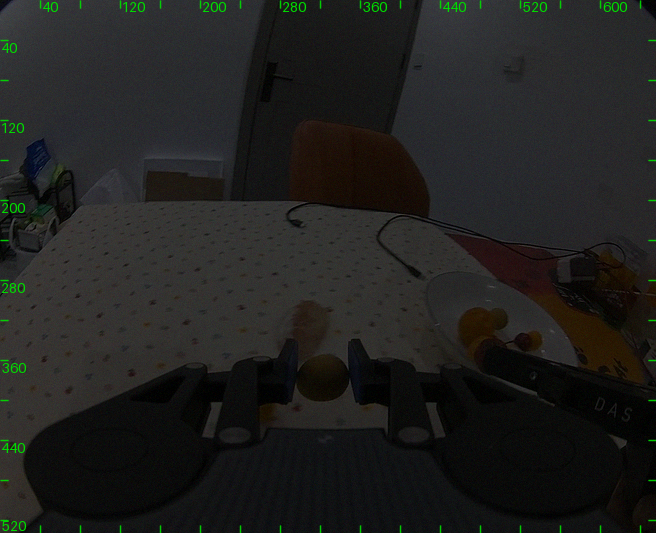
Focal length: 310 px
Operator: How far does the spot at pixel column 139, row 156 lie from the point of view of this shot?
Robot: Estimated at 136.3 cm.
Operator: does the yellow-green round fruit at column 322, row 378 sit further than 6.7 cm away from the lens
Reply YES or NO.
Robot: YES
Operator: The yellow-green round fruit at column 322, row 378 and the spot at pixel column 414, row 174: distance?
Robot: approx 80.6 cm
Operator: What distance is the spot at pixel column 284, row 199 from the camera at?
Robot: Looks like 176.4 cm.
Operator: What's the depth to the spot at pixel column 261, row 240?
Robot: It's roughly 41.1 cm from the lens.
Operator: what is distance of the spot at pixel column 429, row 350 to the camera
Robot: Its depth is about 28.7 cm.
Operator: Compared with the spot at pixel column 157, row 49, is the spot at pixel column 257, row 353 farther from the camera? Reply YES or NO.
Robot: NO
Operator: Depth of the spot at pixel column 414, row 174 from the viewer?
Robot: It's about 81.3 cm away.
